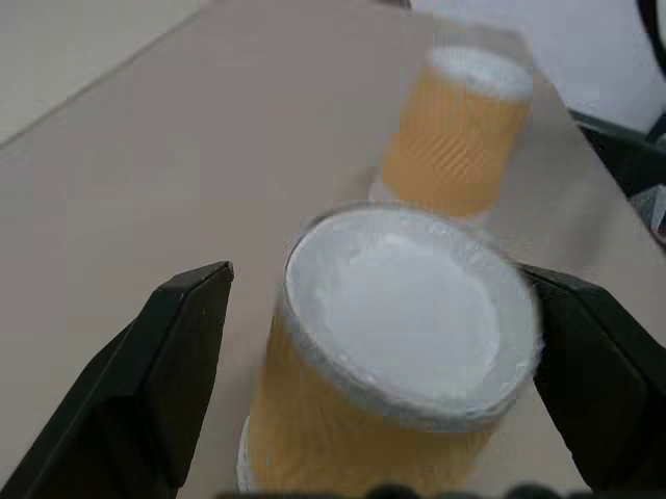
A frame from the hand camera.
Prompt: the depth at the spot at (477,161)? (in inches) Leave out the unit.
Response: 7

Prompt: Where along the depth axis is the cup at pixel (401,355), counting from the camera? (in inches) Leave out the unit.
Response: 3

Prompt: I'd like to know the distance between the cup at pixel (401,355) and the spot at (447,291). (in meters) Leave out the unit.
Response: 0.02

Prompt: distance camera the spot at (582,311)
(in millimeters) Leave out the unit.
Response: 72

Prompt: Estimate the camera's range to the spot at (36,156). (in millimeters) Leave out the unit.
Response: 214

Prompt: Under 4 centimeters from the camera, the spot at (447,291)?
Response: no

